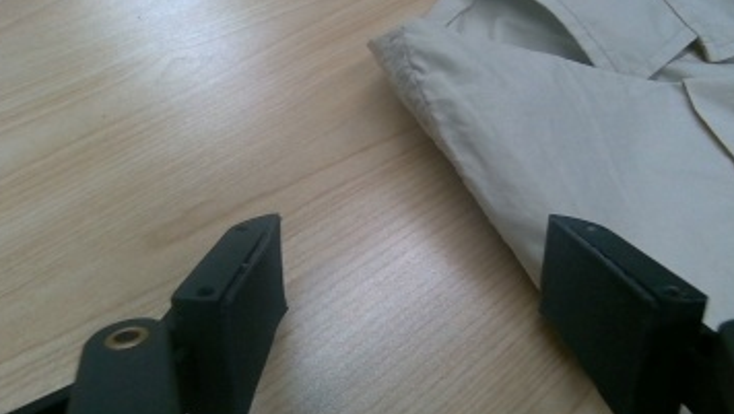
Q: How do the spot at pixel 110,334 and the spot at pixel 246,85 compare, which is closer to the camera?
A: Checking the spot at pixel 110,334 against the spot at pixel 246,85, the one with less depth is the spot at pixel 110,334.
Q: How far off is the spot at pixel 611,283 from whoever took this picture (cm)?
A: The spot at pixel 611,283 has a depth from the camera of 7.3 centimetres.
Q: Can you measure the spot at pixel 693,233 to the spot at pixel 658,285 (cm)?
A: In the real scene, the spot at pixel 693,233 and the spot at pixel 658,285 are separated by 8.0 centimetres, point to point.
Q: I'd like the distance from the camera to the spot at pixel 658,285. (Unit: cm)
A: In this image, the depth of the spot at pixel 658,285 is roughly 6.7 centimetres.
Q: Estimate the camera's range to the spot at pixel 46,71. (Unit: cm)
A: The camera sees the spot at pixel 46,71 at a depth of 15.3 centimetres.
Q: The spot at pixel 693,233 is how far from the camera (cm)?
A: The spot at pixel 693,233 sits 12.8 centimetres from the camera.
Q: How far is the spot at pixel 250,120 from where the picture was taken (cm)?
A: The range from the camera to the spot at pixel 250,120 is 14.5 centimetres.
